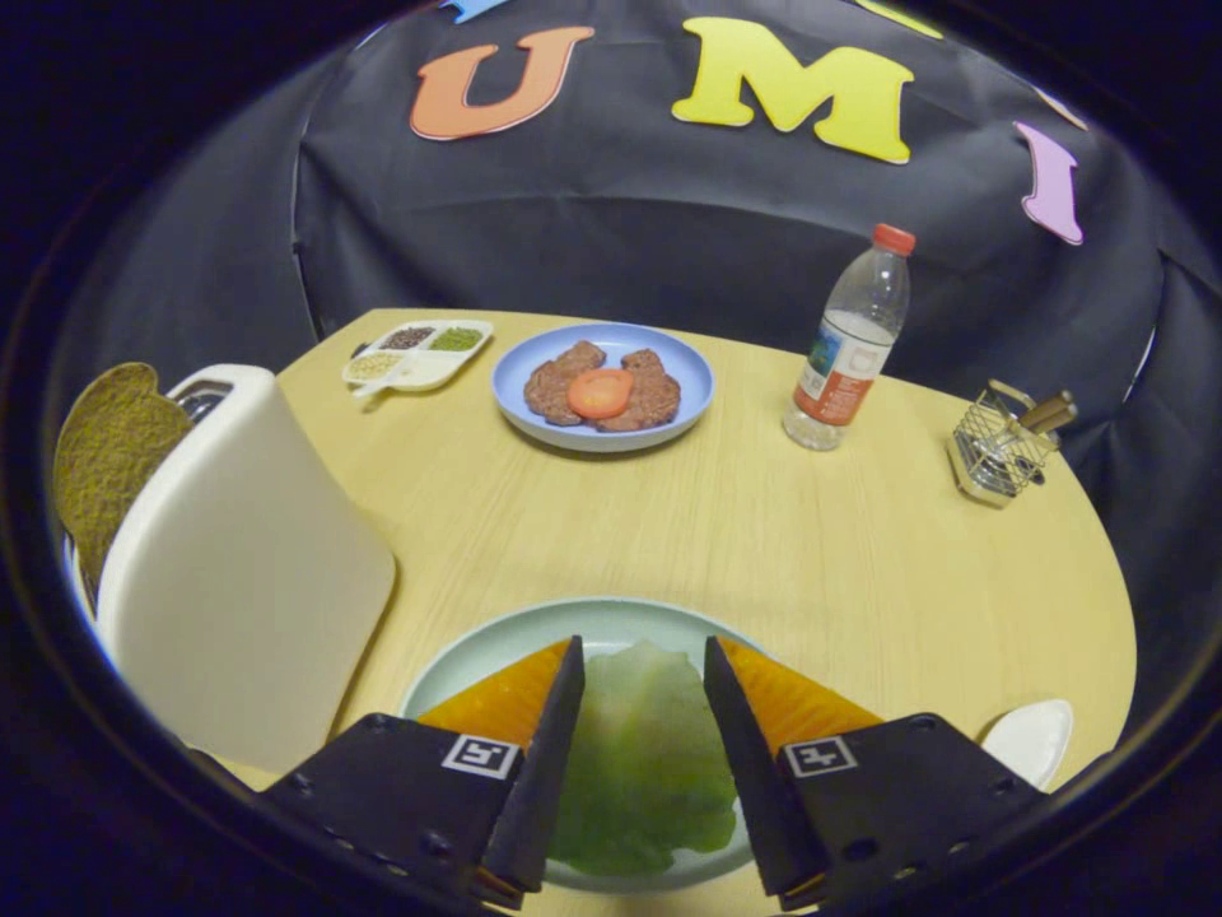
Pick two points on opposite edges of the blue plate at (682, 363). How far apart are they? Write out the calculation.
Physical size ~ 20.9 cm
Edge pixels: (491, 387), (714, 387)
Apparent size = 714 - 491 = 223 px
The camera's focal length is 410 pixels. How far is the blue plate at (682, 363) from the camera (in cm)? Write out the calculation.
Depth = focal length * physical size / apparent size = 410 * 20.9 / 223 = 38.4 cm
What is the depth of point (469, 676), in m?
0.168
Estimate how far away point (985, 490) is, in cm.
31.3
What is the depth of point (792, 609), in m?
0.233
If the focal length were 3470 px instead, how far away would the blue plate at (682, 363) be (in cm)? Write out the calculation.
Depth = focal length * physical size / apparent size = 3470 * 20.9 / 223 = 325.2 cm
